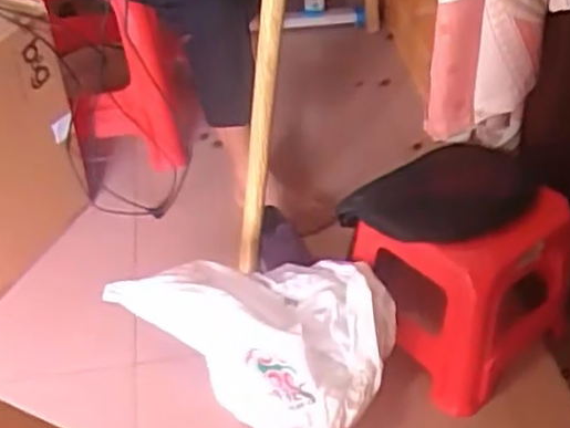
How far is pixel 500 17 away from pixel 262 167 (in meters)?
0.51

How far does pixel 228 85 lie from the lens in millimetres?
1601

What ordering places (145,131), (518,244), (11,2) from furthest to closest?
1. (145,131)
2. (11,2)
3. (518,244)

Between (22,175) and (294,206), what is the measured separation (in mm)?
539

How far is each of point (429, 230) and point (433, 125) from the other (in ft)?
0.79

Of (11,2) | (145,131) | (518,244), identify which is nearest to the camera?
(518,244)

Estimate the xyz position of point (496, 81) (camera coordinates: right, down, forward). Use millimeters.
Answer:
(315, -197, 1213)

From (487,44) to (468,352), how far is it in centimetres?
46.6

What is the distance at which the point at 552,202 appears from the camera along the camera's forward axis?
3.923 feet

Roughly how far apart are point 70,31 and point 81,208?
383mm

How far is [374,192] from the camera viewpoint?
4.268 feet

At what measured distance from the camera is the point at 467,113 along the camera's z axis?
133.3 centimetres

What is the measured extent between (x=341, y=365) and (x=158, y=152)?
0.76 m

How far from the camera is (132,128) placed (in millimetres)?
1755

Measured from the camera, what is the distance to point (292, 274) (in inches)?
51.82

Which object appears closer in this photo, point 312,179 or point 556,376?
point 556,376

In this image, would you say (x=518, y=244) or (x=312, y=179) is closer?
(x=518, y=244)

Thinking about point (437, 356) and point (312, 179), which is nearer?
point (437, 356)

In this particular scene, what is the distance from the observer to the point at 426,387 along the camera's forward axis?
4.276ft

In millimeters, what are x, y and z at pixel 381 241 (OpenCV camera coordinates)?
(152, 44, 1271)

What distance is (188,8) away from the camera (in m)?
1.46

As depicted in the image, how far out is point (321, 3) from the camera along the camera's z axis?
2.23 m

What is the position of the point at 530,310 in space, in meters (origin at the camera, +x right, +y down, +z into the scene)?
(0.394, 0.155, 1.293)
